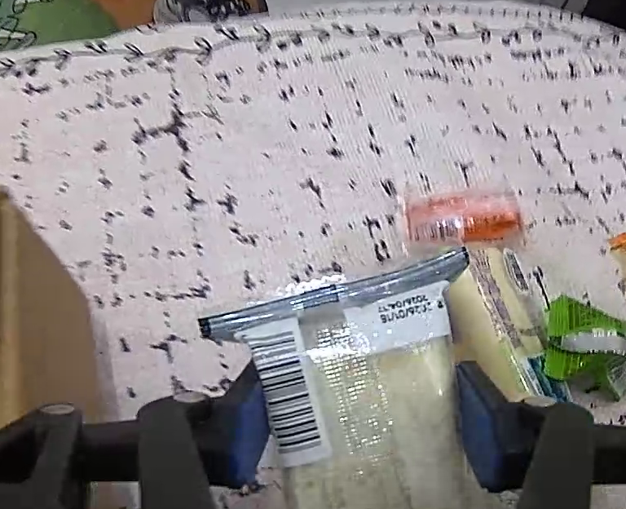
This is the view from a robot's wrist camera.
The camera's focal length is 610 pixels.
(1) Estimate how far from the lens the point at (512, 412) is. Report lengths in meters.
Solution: about 0.106 m
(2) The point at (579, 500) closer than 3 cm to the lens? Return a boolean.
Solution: false
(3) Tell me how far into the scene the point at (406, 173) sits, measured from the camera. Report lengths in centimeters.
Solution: about 30.9 cm
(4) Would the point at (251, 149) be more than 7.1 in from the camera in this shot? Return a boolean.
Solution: true
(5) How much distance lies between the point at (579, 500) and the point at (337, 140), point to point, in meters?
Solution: about 0.261 m
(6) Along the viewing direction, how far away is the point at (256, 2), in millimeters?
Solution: about 1037 mm
